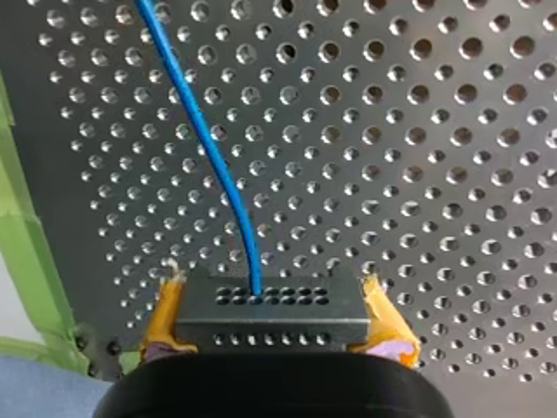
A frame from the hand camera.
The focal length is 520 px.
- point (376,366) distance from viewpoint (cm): 8.2
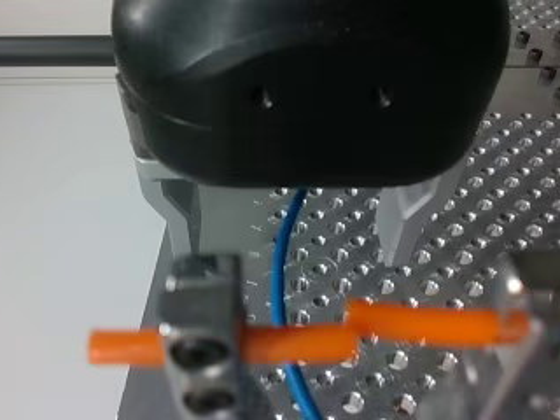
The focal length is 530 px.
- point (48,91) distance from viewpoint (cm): 161.4
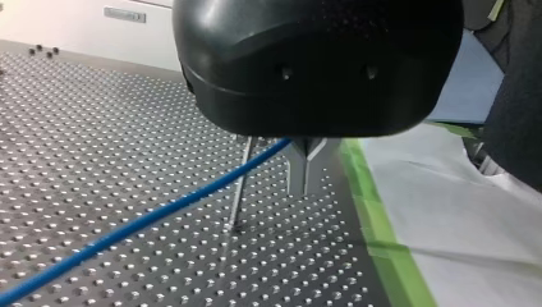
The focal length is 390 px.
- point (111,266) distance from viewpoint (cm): 33.8
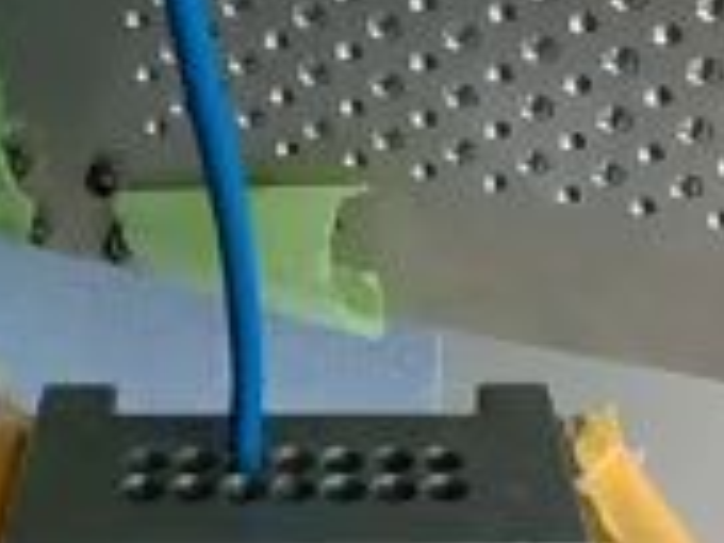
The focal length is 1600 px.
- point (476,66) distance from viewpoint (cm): 41.2
